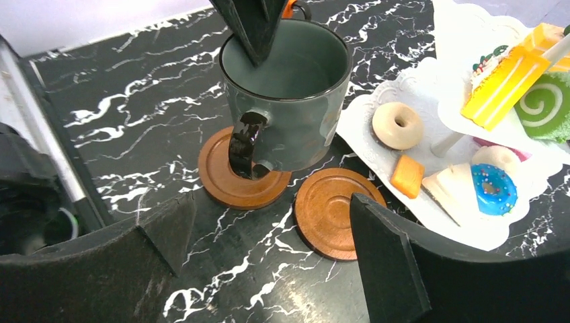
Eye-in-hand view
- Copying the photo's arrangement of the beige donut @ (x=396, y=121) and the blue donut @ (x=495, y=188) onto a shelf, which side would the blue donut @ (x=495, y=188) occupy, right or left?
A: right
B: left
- A
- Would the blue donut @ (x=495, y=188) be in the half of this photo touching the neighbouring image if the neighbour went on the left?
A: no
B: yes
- A
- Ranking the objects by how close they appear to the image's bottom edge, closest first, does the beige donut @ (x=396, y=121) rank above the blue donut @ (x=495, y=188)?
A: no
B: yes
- A
